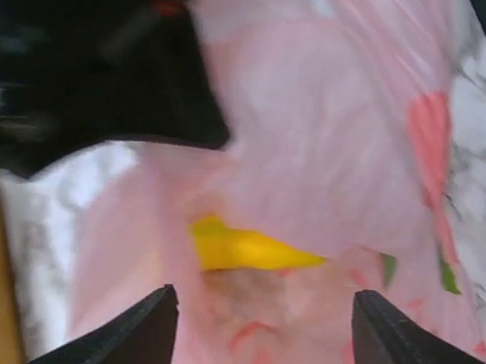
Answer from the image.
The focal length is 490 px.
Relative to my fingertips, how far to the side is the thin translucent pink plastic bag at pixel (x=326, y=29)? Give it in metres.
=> right: 0.025 m
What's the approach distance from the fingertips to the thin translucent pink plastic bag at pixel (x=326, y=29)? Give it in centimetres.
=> 15.5 cm
